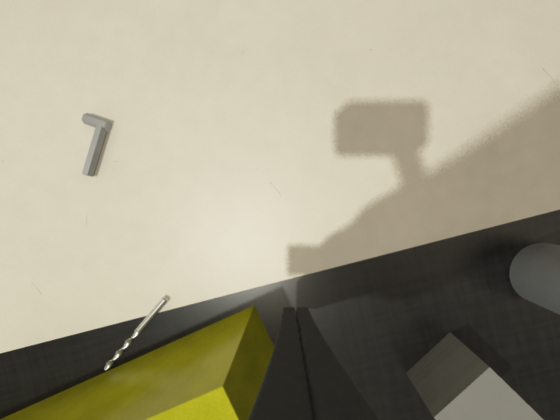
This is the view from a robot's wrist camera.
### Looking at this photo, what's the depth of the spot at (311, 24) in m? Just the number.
0.181

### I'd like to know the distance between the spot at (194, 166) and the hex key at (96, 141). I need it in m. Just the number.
0.063

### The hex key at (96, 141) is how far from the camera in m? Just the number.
0.185

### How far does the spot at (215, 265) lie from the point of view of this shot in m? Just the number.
0.191

